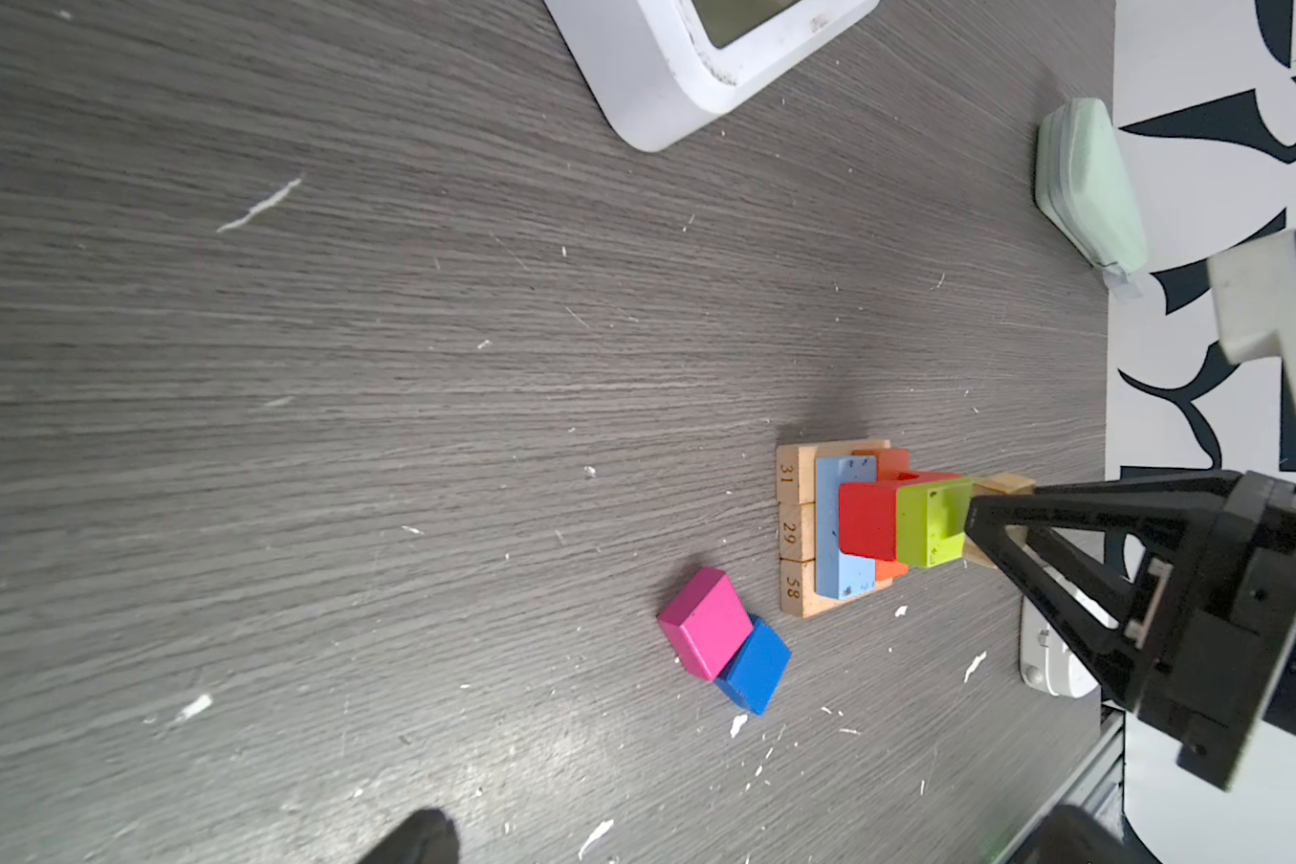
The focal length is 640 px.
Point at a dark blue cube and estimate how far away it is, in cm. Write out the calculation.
Position in the image: (752, 675)
Endpoints: (735, 702), (775, 633)
Size in pixels = √((775 − 735)² + (702 − 633)²) = 80 px
True size ≈ 3.2 cm
Distance from the camera = focal length × true size ÷ size in pixels = 640 × 3.2 ÷ 80 = 25.6 cm
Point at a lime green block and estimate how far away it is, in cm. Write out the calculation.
Position in the image: (931, 503)
Endpoints: (934, 481), (934, 564)
Size in pixels = 564 − 481 = 83 px
True size ≈ 3.1 cm
Distance from the camera = focal length × true size ÷ size in pixels = 640 × 3.1 ÷ 83 = 23.9 cm
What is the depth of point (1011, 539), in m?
0.228
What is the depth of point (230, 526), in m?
0.158
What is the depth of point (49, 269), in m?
0.135
